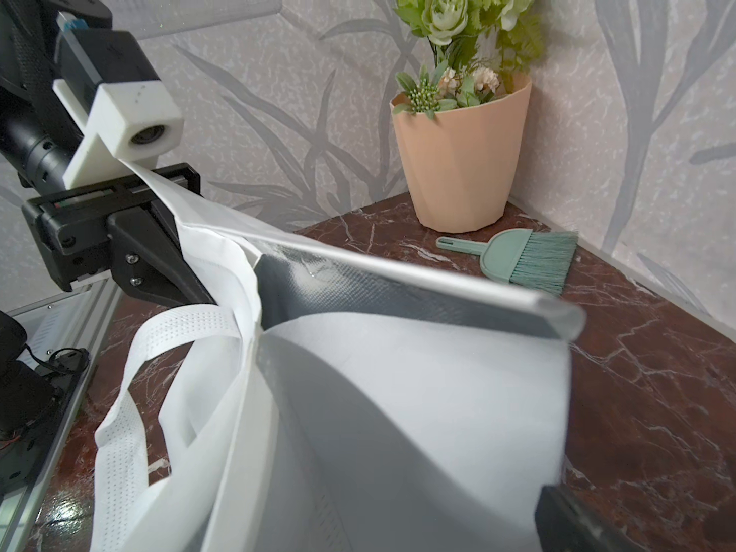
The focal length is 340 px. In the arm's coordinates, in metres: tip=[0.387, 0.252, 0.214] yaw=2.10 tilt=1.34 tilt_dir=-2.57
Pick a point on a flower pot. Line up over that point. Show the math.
Flower pot: at (458, 149)
Spot straight below the gripper: below the image
Offset right in the image ~ 0.094 m
Offset up in the image ~ 0.435 m
Image right, in the arm's axes = (cos(yaw), sin(yaw)) = (cos(2.10), sin(2.10)) = (-0.505, 0.863)
Image up, in the arm's axes = (-sin(yaw), cos(yaw)) = (-0.863, -0.505)
Move = offset right * image right + offset up * image up = 0.094 * (-0.505, 0.863) + 0.435 * (-0.863, -0.505) = (-0.423, -0.139) m
New position = tip + move = (0.387, 0.252) + (-0.423, -0.139) = (-0.036, 0.113) m
Length of the move = sqrt((-0.423)**2 + (-0.139)**2) = 0.445 m
Lined up already (within 0.02 m)? 0.445 >= 0.02, so no
